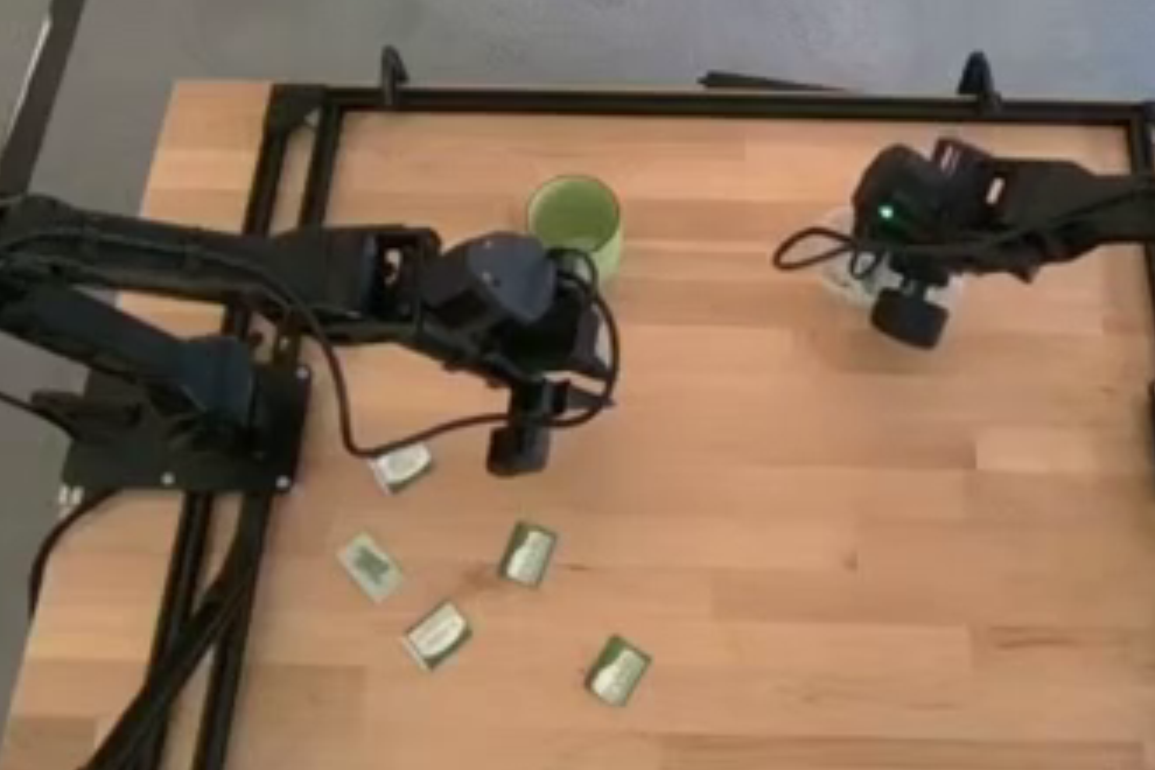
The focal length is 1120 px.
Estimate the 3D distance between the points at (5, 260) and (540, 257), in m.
0.322
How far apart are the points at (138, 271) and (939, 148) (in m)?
0.647
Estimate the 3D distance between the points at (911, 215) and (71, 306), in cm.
62.2
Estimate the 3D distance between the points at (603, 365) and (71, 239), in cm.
39.1
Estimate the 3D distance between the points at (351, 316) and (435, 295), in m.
0.057
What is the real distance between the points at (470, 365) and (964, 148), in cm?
47.4
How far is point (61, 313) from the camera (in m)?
0.782
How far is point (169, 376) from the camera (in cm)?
87.1
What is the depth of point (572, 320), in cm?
80.5
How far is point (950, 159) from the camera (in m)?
0.991
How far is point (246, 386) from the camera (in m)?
0.929
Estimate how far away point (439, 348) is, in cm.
79.8
